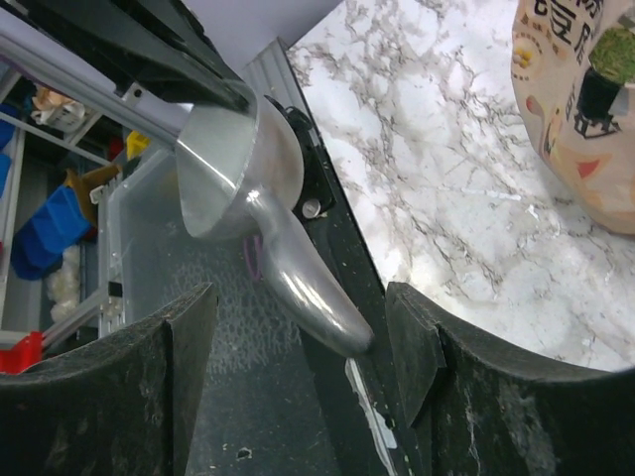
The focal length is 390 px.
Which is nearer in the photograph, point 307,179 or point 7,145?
point 307,179

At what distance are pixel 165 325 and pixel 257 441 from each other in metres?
0.461

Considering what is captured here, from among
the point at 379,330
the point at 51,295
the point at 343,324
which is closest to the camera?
the point at 343,324

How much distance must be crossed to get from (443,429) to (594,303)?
330mm

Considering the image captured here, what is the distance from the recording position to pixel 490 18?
47.7cm

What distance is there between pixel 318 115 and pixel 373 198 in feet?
0.606

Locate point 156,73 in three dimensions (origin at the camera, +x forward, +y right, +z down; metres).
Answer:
(0.241, -0.101, -0.103)

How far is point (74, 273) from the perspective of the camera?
6.696ft

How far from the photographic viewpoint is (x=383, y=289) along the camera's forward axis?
1.510ft

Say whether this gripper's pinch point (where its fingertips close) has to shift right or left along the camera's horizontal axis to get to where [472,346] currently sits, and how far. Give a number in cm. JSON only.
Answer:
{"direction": "right", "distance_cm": 3.9}

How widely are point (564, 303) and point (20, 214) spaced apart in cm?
271.9

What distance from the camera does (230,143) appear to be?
249mm

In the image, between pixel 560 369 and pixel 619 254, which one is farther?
pixel 619 254

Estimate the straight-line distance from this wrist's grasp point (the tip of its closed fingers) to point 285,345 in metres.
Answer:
0.382

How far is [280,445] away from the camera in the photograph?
472 millimetres

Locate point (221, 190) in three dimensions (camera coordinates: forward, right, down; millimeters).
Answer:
(247, -62, -31)

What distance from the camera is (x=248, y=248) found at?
23.57 inches

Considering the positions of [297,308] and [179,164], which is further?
[179,164]

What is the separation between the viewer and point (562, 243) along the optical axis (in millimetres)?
365

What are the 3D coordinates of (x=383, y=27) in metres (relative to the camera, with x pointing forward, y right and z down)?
(0.576, 0.095, -0.316)

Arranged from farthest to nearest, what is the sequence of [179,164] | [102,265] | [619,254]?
[102,265], [619,254], [179,164]

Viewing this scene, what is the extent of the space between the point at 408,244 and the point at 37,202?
2.664m

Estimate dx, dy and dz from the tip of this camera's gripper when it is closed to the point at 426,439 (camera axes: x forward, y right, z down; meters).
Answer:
(-0.050, 0.034, 0.033)

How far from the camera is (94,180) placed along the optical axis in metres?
2.122

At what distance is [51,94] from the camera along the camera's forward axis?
2.037 metres

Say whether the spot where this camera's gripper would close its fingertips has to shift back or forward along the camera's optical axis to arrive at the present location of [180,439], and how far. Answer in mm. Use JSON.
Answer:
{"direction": "back", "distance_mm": 43}
